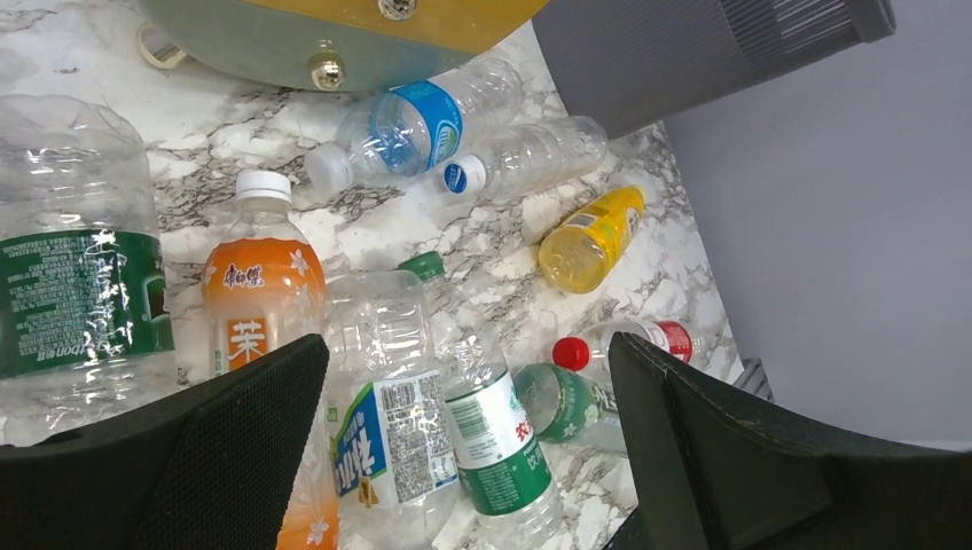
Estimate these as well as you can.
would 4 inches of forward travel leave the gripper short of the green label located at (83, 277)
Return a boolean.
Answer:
False
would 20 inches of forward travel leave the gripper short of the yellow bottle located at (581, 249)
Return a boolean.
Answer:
False
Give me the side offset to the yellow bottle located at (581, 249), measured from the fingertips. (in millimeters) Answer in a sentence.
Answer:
Seen from the wrist camera, the yellow bottle located at (581, 249) is offset from the fingertips by 95 millimeters right.
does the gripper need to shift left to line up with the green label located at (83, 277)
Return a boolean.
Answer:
True
